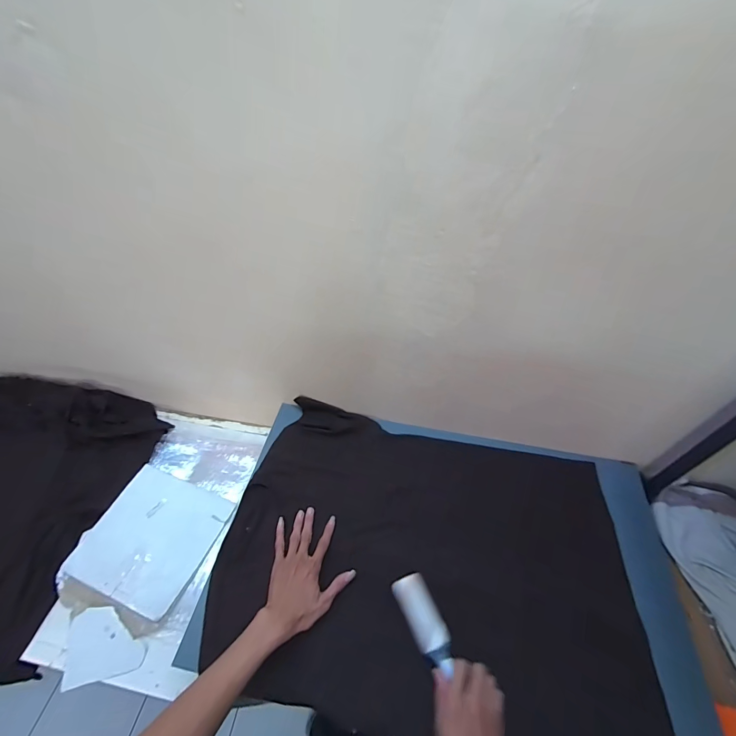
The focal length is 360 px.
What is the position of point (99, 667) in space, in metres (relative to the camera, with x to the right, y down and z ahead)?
(-0.474, 0.528, 0.642)

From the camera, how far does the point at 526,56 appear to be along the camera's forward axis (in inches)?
13.42

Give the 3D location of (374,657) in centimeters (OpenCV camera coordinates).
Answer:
(1.3, 59.4, 74.5)

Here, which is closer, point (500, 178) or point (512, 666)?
point (500, 178)

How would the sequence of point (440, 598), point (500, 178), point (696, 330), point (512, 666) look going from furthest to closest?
1. point (440, 598)
2. point (512, 666)
3. point (696, 330)
4. point (500, 178)

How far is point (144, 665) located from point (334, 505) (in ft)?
1.401

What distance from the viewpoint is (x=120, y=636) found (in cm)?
67.3

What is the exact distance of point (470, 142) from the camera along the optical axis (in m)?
0.406

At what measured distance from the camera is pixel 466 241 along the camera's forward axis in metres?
0.494

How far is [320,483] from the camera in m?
0.793

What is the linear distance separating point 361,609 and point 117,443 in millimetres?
750

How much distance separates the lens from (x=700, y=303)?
1.900ft

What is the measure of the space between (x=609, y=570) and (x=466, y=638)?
0.984 feet

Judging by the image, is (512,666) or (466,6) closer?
(466,6)

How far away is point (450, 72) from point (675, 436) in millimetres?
762

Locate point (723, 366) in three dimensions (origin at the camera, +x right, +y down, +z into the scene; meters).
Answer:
(0.575, -0.002, 0.590)

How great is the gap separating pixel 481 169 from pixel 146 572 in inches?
37.14

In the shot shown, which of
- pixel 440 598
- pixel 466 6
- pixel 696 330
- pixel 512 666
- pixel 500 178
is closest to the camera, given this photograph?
pixel 466 6

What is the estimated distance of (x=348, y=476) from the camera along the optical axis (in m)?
0.818

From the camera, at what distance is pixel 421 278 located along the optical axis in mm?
555

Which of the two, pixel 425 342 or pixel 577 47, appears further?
pixel 425 342

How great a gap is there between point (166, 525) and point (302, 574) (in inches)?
15.92

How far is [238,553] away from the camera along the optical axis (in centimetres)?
66.1
